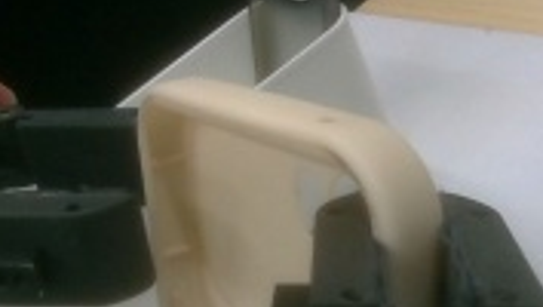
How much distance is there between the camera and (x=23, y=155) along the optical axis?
0.191 meters

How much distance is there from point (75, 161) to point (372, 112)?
21.0 centimetres

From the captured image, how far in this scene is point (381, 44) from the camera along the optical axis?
503 mm

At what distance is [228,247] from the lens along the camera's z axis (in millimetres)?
145

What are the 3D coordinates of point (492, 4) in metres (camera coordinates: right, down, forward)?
(0.175, -0.117, 0.520)

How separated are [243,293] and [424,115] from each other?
0.287 metres

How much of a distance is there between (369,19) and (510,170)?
0.810 ft

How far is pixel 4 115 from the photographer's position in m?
0.191

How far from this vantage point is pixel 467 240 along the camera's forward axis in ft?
0.275

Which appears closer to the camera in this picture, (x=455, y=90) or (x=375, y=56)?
(x=455, y=90)

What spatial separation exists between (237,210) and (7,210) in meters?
0.045

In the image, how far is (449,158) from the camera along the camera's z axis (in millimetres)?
367

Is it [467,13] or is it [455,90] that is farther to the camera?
[467,13]

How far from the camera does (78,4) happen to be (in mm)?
917

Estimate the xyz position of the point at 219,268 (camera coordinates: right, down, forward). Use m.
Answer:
(-0.012, 0.026, 0.153)

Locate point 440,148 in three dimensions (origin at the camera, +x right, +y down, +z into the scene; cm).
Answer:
(9.7, -0.2, 37.7)

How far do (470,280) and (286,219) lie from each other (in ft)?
0.170

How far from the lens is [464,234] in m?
0.086

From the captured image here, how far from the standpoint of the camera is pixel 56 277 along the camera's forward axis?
138 millimetres

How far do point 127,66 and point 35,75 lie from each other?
0.124 metres
